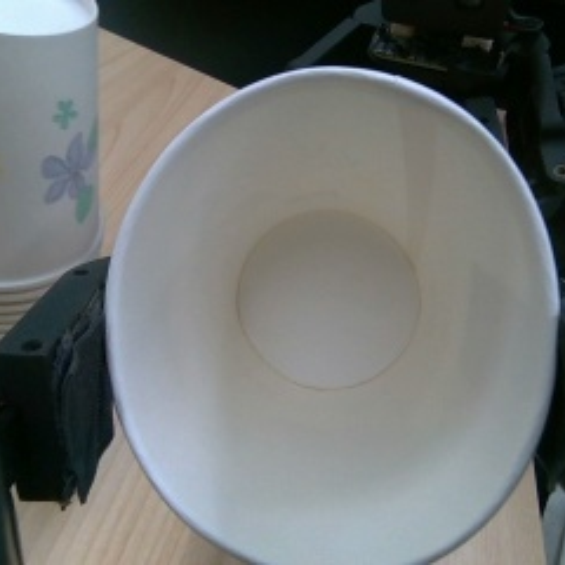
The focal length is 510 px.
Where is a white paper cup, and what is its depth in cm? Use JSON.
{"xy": [335, 288], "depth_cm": 12.6}
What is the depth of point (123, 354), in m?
0.084
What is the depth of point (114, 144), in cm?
39.6
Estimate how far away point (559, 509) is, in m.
0.304
